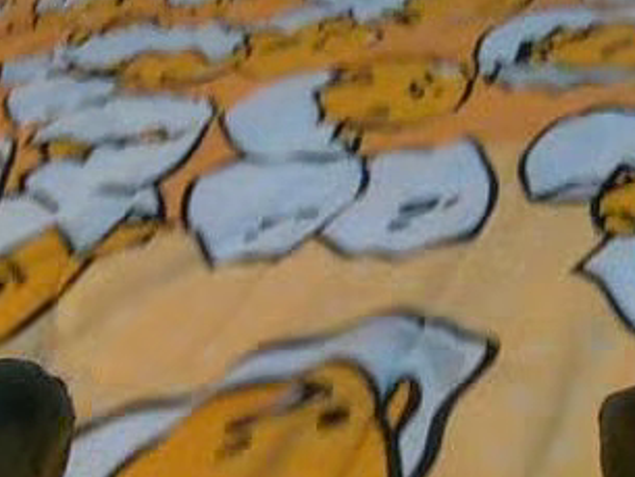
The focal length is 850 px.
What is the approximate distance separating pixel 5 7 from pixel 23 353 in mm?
791

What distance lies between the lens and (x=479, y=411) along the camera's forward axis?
11.52 inches

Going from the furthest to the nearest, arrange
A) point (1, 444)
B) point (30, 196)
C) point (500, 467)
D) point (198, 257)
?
point (30, 196) → point (198, 257) → point (500, 467) → point (1, 444)

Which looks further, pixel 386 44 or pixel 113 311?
pixel 386 44

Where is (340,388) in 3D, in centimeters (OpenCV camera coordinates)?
(0.9, 5.6, 30.8)

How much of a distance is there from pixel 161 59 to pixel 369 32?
0.608ft

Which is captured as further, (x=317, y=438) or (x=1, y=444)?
(x=317, y=438)

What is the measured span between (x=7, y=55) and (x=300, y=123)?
0.41 meters

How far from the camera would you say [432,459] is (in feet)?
0.90

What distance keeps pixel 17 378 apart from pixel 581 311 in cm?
28.3

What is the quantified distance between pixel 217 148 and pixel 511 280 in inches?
9.67

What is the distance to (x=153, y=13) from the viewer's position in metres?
0.92

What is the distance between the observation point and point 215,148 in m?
0.55

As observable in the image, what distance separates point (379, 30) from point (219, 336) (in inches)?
19.00

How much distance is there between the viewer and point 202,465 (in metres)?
0.28

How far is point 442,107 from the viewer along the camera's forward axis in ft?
1.86

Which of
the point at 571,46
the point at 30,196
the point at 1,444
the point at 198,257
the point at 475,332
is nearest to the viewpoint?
the point at 1,444

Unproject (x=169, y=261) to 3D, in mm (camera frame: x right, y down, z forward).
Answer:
(-73, 12, 418)

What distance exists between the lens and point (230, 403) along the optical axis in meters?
0.31

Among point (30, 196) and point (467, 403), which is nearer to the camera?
point (467, 403)

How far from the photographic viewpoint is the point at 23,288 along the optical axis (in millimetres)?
409

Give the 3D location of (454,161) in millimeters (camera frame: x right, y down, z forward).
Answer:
(77, -41, 485)

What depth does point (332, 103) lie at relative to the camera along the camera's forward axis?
0.60m
